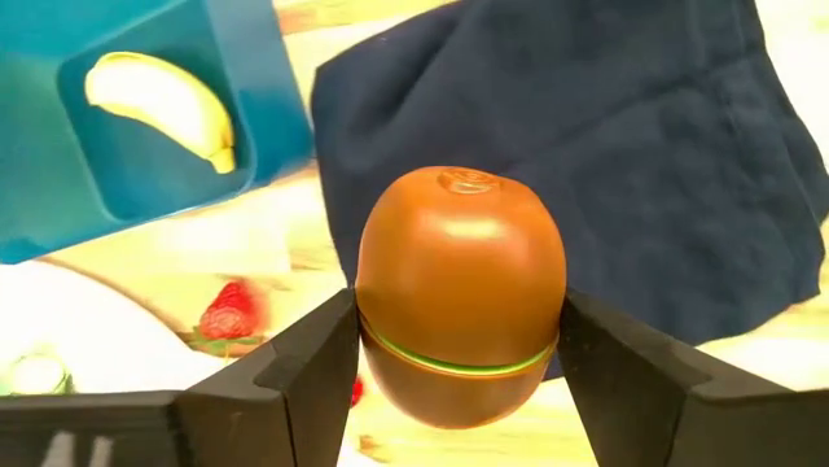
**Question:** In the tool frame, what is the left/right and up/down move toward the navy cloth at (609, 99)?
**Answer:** Right 7.3 centimetres and up 4.6 centimetres.

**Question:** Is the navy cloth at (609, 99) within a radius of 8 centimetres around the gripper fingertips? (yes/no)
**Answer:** No.

